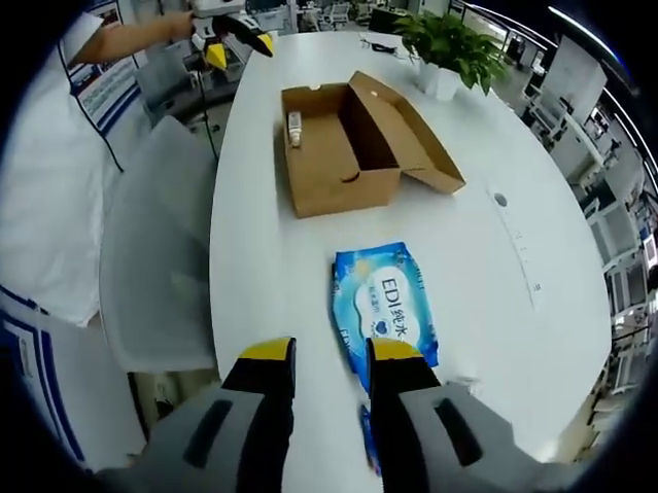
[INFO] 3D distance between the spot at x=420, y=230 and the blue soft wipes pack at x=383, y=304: 155 millimeters
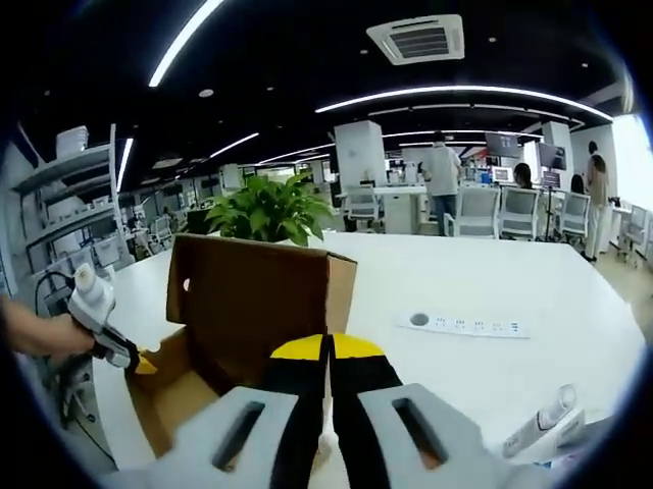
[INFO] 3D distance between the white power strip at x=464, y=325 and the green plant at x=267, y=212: 553 millimeters
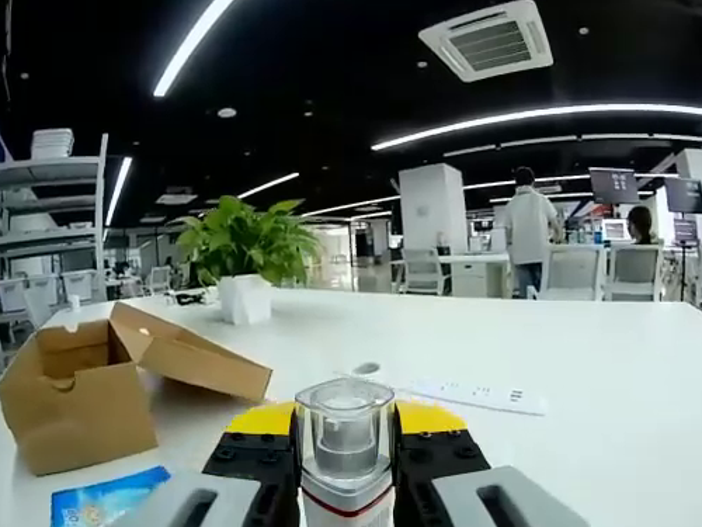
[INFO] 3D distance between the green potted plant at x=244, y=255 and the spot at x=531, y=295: 1963 millimeters
